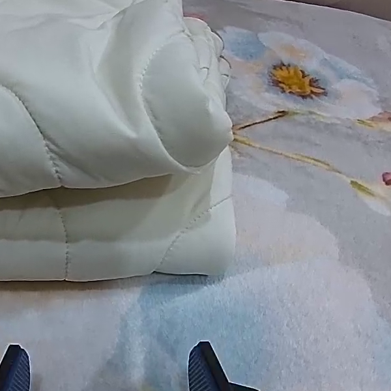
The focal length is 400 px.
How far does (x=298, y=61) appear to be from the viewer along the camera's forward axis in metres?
0.381

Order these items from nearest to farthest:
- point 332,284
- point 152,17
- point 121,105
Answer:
point 121,105 → point 152,17 → point 332,284

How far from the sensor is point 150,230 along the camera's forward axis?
0.494 feet

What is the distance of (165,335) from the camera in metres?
0.146

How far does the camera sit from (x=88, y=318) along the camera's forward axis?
149 mm

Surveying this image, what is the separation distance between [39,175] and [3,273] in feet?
0.186

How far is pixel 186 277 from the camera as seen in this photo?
0.563 ft

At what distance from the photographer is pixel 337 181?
0.250 m

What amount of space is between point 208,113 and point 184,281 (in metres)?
0.080

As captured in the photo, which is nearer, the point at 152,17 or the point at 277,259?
the point at 152,17

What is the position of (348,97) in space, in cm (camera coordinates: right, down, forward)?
(14.6, -9.4, 35.4)

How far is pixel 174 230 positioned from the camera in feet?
0.499

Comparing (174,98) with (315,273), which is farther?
(315,273)

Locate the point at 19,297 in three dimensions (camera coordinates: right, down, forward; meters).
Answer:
(-0.073, 0.042, 0.153)

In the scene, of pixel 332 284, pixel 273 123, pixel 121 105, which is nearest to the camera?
pixel 121 105

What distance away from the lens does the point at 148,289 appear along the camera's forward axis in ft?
0.541

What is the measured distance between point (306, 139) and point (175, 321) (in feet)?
0.620

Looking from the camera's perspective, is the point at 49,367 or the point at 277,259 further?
the point at 277,259

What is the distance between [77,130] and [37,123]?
12 mm

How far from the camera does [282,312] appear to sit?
160 mm

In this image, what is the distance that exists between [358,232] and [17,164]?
0.578ft

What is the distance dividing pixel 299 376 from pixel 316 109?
0.247 m

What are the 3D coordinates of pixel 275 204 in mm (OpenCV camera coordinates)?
(45, 4, 223)
